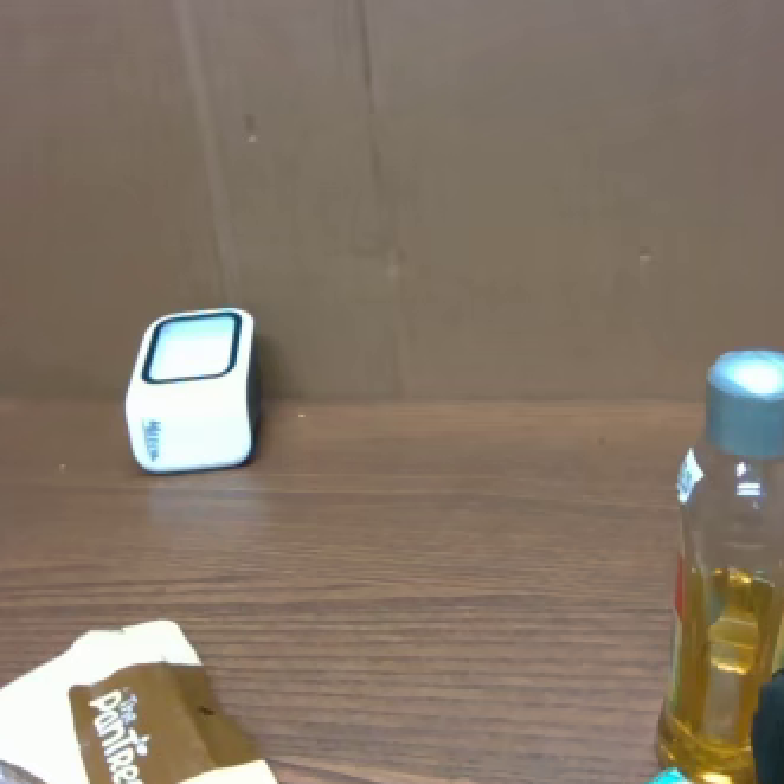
Give the along-axis distance from the fingertip plane to the packet seen at (126,770).
[A] 14.5 cm [B] 58.1 cm [C] 29.0 cm
A
Could you tell me how far to the left or right the packet seen at (126,770) is from the fingers?
[A] right 10.4 cm [B] left 10.4 cm
B
As the gripper's camera sees it, which way, up or down, to aim at the packet seen at (126,770)?
[A] up [B] down
B
